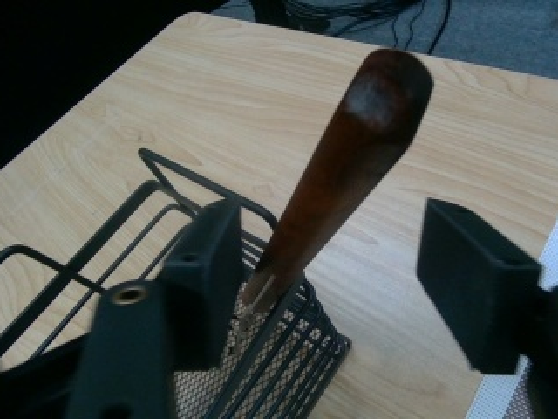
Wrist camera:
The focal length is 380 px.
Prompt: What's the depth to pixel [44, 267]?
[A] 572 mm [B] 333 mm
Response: B

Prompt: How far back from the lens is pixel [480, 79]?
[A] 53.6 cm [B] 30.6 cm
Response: B

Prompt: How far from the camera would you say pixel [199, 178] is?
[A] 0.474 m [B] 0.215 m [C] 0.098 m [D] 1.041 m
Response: C

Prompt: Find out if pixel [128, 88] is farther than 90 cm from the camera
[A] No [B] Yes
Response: A

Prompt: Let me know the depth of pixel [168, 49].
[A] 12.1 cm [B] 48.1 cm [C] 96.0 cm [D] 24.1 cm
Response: B

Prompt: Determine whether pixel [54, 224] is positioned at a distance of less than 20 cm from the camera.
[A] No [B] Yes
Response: A

